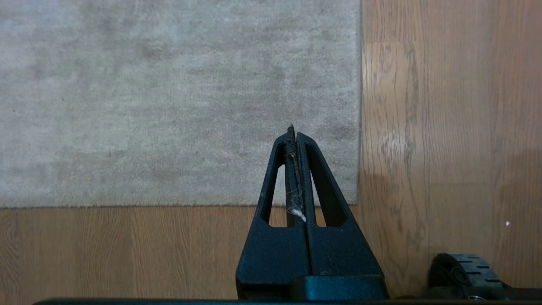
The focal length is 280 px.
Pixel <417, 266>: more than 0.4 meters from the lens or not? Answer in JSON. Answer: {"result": true}
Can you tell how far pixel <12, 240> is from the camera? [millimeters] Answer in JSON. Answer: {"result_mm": 639}
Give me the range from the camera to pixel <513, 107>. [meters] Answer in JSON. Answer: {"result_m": 0.574}
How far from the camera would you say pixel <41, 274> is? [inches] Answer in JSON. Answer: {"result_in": 24.8}
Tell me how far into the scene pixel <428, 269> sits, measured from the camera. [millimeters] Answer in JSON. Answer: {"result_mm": 585}
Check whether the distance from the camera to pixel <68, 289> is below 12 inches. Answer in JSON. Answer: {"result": false}
